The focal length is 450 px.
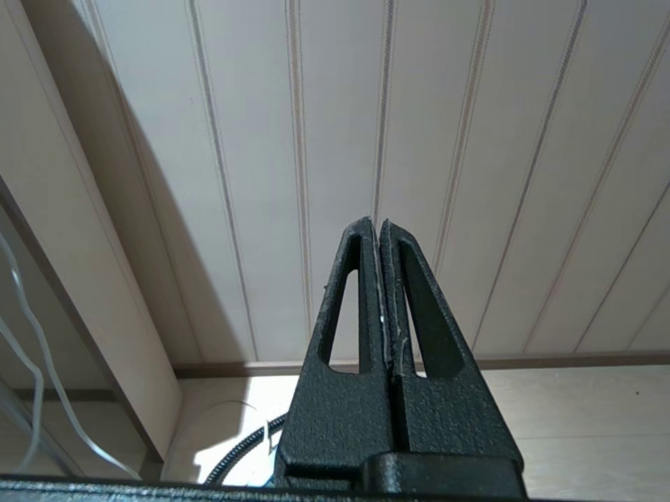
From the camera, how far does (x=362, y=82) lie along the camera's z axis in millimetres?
520

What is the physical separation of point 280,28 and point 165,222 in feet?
1.080

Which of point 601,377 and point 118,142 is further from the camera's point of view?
point 601,377

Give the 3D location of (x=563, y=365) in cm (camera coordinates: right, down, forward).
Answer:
(46.9, 23.6, 91.3)

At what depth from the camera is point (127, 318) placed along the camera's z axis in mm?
686

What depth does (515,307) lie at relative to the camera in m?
0.793

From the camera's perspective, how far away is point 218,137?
0.568m

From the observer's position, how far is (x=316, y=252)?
70.1 centimetres

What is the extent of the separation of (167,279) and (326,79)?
427 millimetres

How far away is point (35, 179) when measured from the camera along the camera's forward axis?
1.607ft

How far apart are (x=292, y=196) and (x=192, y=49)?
0.731 feet

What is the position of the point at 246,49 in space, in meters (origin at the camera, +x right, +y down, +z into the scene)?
(-0.098, -0.222, 0.495)

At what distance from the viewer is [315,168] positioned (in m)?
0.598

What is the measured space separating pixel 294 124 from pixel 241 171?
0.333 feet

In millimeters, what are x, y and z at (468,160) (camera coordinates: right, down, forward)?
(176, -119, 591)

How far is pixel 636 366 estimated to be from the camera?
3.014 feet

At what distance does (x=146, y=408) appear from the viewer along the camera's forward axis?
0.740 metres

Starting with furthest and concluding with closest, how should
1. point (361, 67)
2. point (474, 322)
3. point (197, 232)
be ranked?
point (474, 322)
point (197, 232)
point (361, 67)

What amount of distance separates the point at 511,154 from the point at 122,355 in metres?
0.622

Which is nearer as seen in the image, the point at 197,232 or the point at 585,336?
the point at 197,232

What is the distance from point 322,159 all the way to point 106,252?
333 millimetres

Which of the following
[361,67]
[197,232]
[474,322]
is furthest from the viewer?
[474,322]

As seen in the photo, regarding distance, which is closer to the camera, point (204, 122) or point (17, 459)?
point (204, 122)
